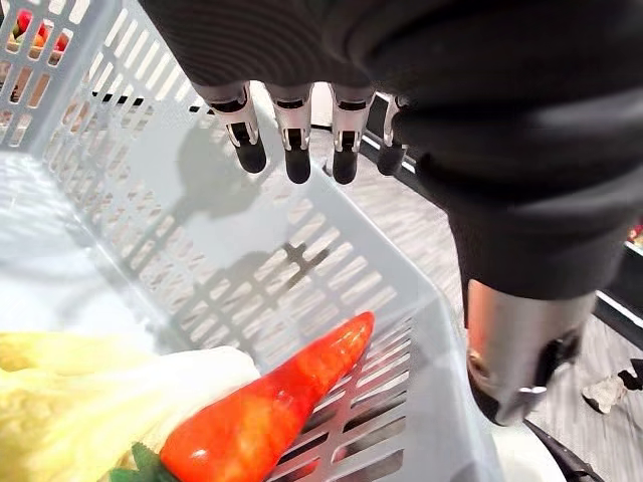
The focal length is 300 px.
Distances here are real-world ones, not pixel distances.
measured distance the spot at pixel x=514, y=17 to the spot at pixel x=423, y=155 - 1.0 inches.
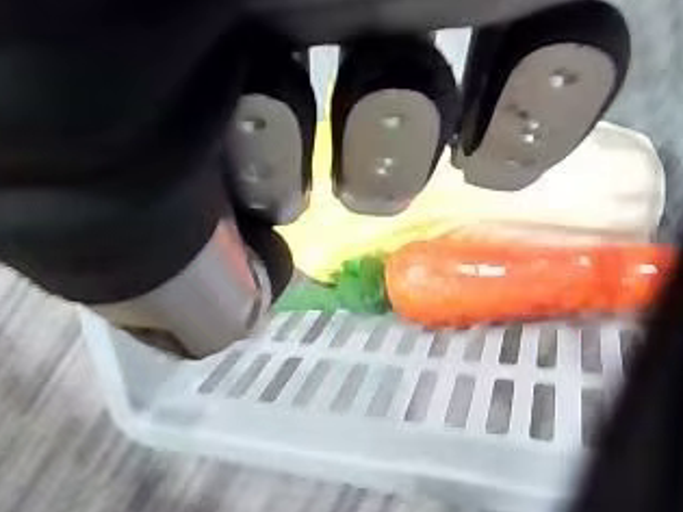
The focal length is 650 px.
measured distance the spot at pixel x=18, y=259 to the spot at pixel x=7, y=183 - 0.5 inches.
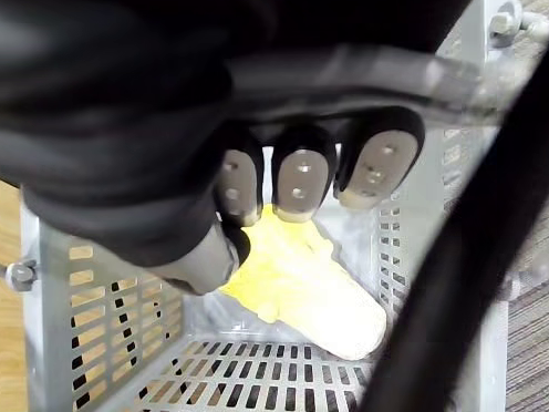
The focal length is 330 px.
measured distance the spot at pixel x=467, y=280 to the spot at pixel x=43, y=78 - 3.3 inches.
